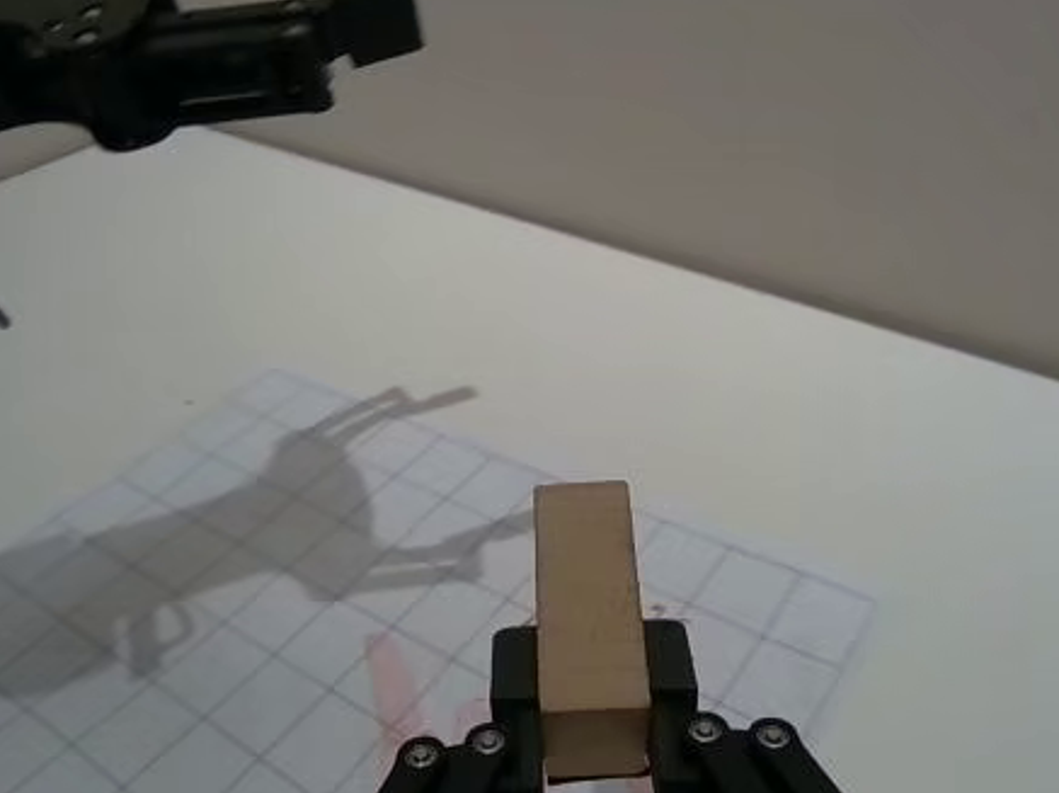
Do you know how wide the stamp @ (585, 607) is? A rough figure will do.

2 centimetres

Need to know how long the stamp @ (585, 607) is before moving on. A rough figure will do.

5 centimetres

